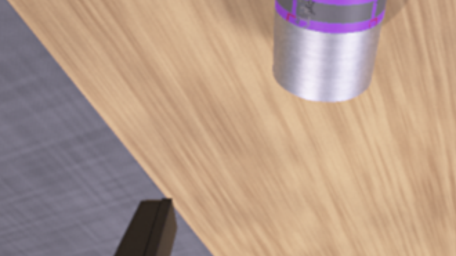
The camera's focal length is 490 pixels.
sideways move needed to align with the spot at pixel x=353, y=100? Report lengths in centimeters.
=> right 1.4 cm
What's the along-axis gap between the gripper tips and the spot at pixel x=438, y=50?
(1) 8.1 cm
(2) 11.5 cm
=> 1
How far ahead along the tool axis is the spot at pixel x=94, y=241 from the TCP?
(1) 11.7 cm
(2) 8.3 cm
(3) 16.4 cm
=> 2
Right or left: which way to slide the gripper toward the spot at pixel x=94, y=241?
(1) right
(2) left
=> 2
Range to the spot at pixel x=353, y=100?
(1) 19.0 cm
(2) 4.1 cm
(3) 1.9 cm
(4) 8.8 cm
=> 1
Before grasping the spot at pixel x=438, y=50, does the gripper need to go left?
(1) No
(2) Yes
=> 1
